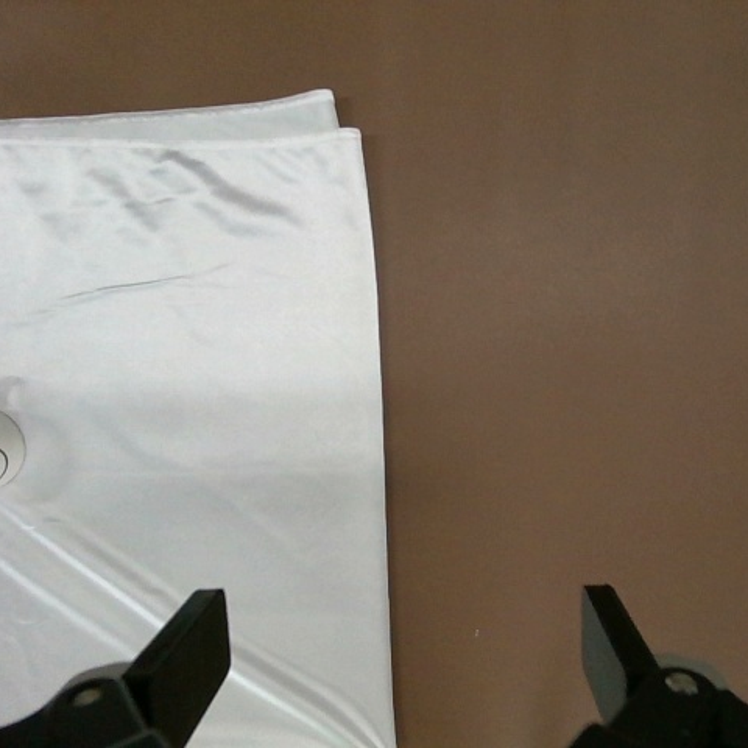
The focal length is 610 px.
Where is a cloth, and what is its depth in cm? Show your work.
Position in the image: (159, 284)
Opposite edges: (16, 419), (381, 419)
Apparent size = 381 - 16 = 365 px
Real size: about 38.4 cm
Depth = focal length * real size / apparent size = 610 * 38.4 / 365 = 64.2 cm
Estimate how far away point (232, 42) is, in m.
0.588
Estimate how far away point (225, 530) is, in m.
0.638
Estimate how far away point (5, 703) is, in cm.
65.8
